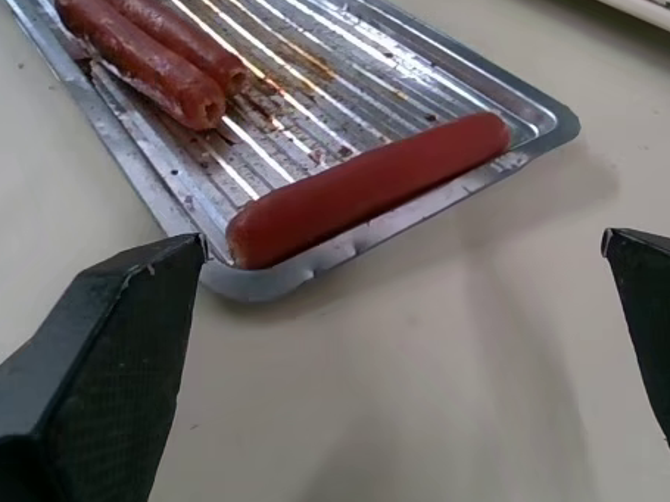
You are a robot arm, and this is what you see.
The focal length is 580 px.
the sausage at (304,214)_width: 1.6 cm
